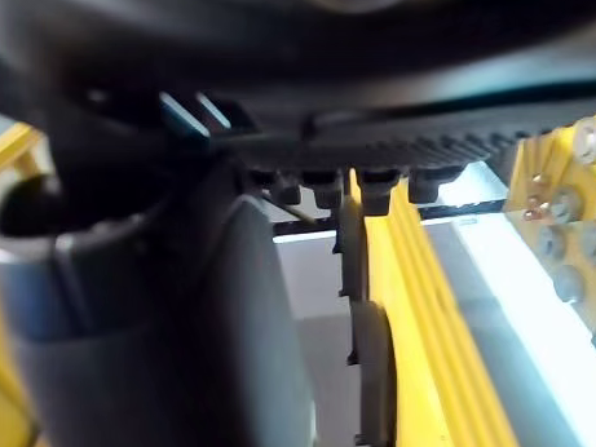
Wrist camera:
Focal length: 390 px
What is the depth value of the spot at pixel (x=354, y=116) (centimetres)? Just the number.
6.3
What is the depth value of the spot at pixel (x=467, y=20) (centimetres)? Just the number.
4.8
What is the depth value of the spot at pixel (x=442, y=160) (centimetres)? Just the number.
8.1
What is the depth value of the spot at pixel (x=292, y=79) (centimetres)? Just the number.
5.5
What is the depth value of the spot at pixel (x=27, y=336) (centimetres)? Just the number.
4.7
